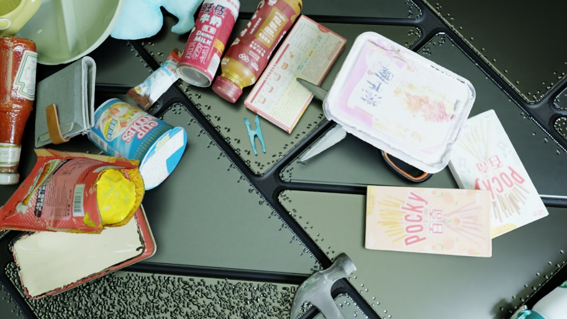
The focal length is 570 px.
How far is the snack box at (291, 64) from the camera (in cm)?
81.3
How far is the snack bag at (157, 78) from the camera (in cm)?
81.7
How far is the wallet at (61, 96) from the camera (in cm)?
78.5
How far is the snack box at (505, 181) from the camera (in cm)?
76.7
